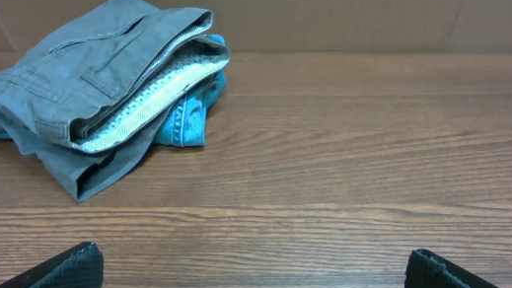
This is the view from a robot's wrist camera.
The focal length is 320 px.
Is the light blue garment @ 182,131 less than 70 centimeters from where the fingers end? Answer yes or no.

yes

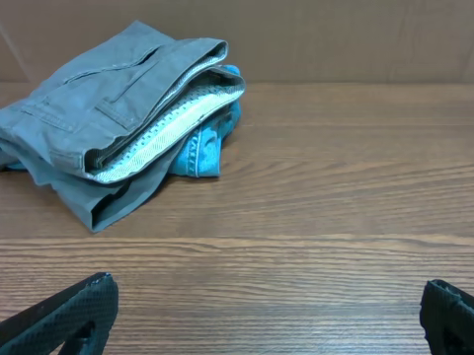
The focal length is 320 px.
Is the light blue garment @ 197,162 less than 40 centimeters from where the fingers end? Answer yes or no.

yes

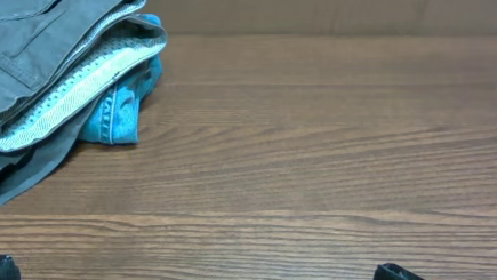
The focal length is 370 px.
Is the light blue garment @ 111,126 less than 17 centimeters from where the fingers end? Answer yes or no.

no

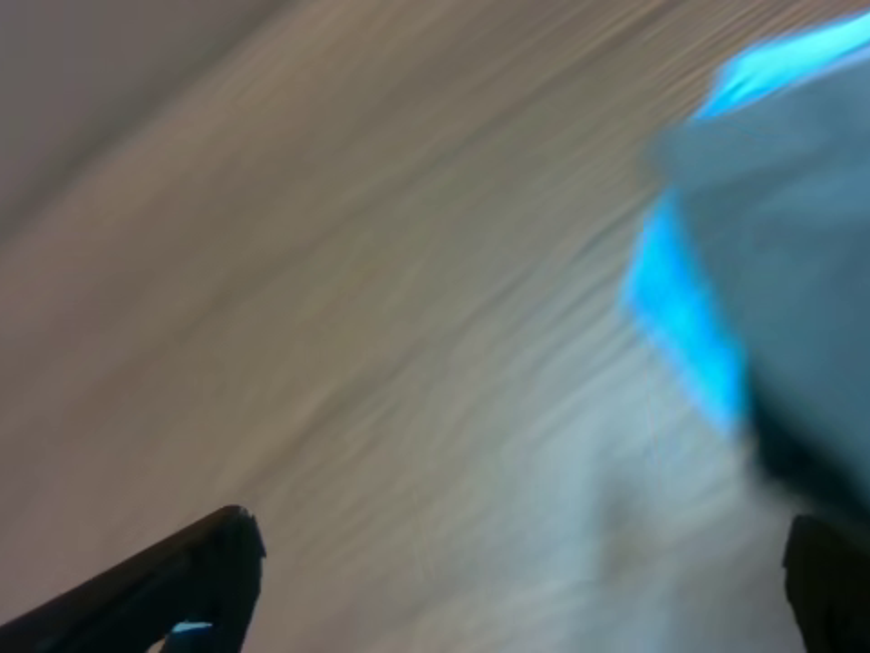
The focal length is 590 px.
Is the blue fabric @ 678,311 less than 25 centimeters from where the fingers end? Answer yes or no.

yes

